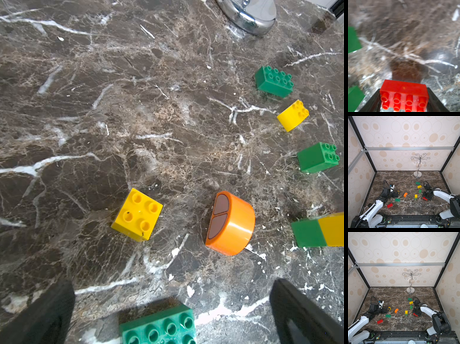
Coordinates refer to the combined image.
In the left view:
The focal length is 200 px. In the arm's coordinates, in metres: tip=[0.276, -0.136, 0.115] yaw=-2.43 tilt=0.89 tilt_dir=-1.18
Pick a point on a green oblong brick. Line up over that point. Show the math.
Green oblong brick: at (160, 332)
Spot straight below the gripper: (130, 275)
Gap right in the picture ≈ 0.024 m
Gap up in the picture ≈ -0.041 m
Picture right, in the arm's axes = (cos(yaw), sin(yaw)) = (cos(-2.43), sin(-2.43)) = (-0.757, -0.653)
Picture up, in the arm's axes = (-sin(yaw), cos(yaw)) = (0.653, -0.757)
Move = gap right × picture right + gap up × picture up = 0.024 × (-0.757, -0.653) + (-0.041) × (0.653, -0.757) = (-0.045, 0.015) m
Target = tip + move = (0.276, -0.136) + (-0.045, 0.015) = (0.231, -0.121) m
Distance to move = √((-0.045)² + 0.015²) = 0.047 m
Lined up before the move (within 0.02 m)? 0.047 ≥ 0.02, so no
